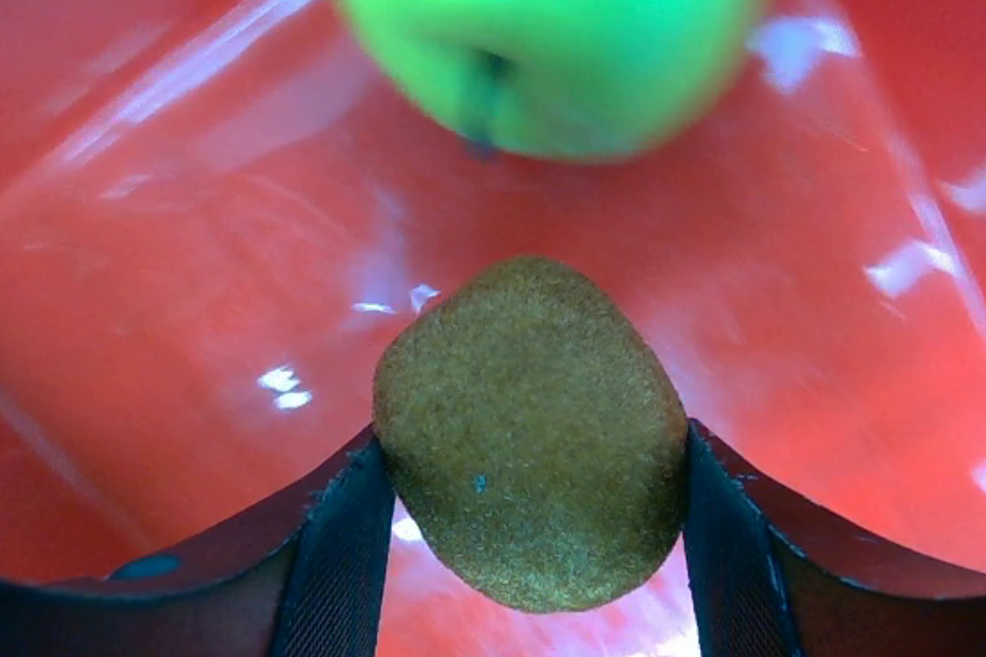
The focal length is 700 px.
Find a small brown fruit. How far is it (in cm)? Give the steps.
Position in the image: (530, 401)
Opposite edges: (417, 525), (659, 363)
Apparent size = sqrt((659 - 417)^2 + (525 - 363)^2) = 291 px
Actual size: about 5.6 cm
Distance = focal length * actual size / apparent size = 700 * 5.6 / 291 = 13.5 cm
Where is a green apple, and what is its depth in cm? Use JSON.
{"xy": [546, 29], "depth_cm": 13.0}
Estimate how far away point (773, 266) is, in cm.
19.5
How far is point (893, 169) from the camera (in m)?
0.188
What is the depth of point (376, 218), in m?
0.189
